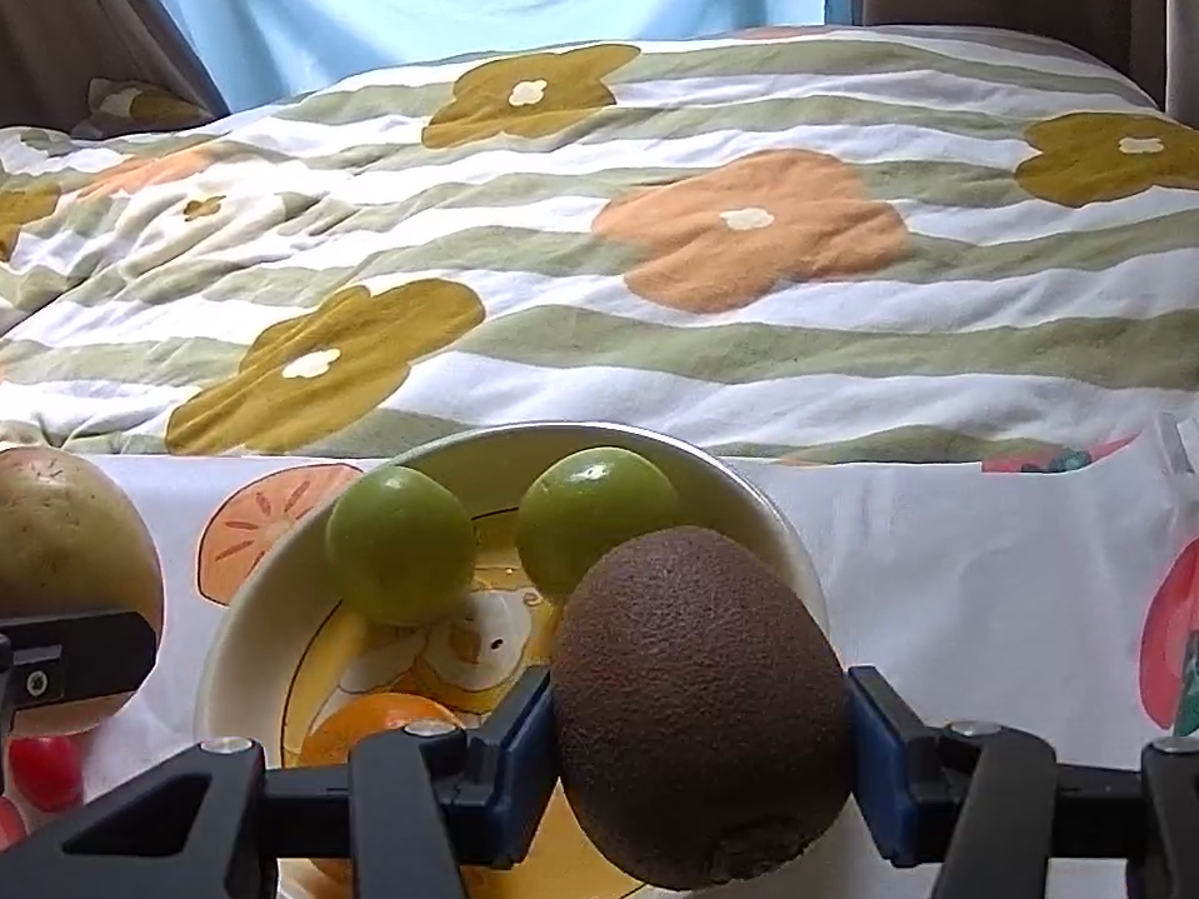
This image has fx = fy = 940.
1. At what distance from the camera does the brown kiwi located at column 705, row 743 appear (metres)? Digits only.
0.114
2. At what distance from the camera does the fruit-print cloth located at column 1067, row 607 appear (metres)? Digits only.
0.290
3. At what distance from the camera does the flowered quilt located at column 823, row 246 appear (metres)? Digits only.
0.799
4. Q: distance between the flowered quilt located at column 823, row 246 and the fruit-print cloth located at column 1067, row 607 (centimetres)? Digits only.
56.2
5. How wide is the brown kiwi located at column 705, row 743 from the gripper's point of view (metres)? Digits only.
0.039
